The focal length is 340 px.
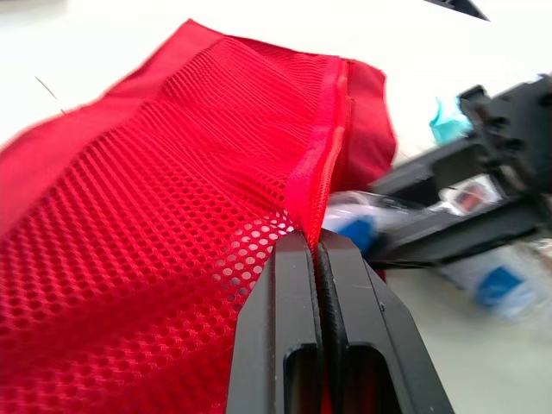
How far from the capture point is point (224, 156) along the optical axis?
0.543 ft

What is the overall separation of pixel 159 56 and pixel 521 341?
271 millimetres

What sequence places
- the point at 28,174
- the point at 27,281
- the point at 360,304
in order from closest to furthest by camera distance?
the point at 360,304
the point at 27,281
the point at 28,174

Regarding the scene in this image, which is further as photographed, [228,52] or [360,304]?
[228,52]

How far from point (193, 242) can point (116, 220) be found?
3.3cm

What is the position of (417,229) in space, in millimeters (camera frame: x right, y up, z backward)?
(56, -9, -134)

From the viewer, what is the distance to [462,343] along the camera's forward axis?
0.14 meters

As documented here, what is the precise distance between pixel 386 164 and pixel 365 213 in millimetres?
74

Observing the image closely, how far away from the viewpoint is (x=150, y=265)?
0.12 meters

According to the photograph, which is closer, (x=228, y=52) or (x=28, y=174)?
(x=28, y=174)

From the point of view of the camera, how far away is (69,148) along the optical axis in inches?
6.26

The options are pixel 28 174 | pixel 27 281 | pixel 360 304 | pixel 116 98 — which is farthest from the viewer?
pixel 116 98

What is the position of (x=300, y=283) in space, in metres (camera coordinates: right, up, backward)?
(0.005, -0.015, -0.068)

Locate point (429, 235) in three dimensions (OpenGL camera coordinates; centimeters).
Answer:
(5.9, -1.1, -13.0)

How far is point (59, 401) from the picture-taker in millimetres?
89

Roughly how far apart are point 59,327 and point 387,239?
0.385 ft

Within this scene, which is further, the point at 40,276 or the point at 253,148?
the point at 253,148

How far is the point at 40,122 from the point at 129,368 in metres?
0.16

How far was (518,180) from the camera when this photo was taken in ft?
0.39

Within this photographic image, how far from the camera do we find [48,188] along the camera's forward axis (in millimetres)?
139

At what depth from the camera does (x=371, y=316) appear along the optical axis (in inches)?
2.46

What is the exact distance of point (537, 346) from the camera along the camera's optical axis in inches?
5.92

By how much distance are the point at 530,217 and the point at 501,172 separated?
20mm
